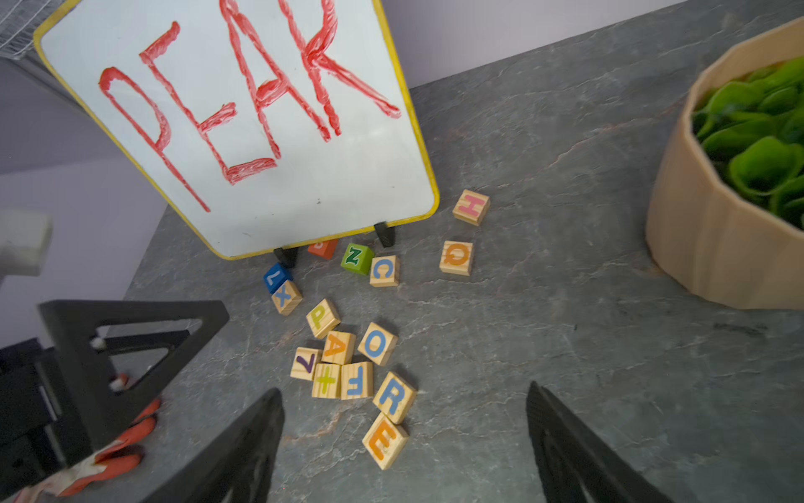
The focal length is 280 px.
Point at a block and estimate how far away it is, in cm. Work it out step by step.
Position in the image: (383, 441)
Edge pixels: (368, 431), (399, 453)
Span in the image = √((399 - 368)² + (453 - 431)²) = 38 px
True span ≈ 3.2 cm
Depth = focal length · true span / span in the image = 280 · 3.2 / 38 = 23.6 cm
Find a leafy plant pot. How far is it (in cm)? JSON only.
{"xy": [730, 250], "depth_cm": 15.5}
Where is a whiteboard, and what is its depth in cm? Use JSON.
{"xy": [249, 98], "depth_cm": 26.8}
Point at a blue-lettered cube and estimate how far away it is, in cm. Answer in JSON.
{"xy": [277, 275], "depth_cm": 37.6}
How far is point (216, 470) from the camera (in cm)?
6.4
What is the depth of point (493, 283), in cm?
27.8
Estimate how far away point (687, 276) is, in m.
0.207
